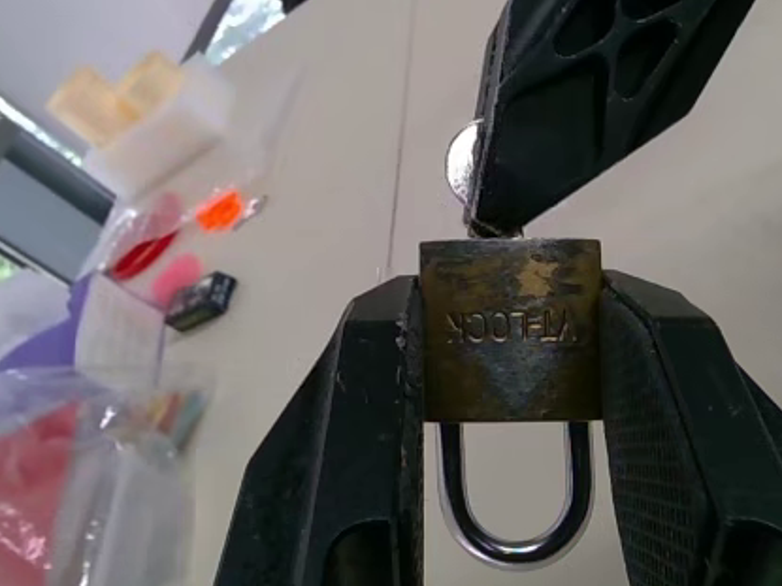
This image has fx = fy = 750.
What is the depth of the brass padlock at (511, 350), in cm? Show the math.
Physical size ≈ 2.3 cm
Endpoints: (511, 240), (511, 421)
Size in the image = 421 - 240 = 181 px
Depth = focal length · physical size / size in the image = 750 · 2.3 / 181 = 9.5 cm
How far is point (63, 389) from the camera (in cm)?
38.0
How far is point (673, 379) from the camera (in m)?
0.069
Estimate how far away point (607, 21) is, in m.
0.102
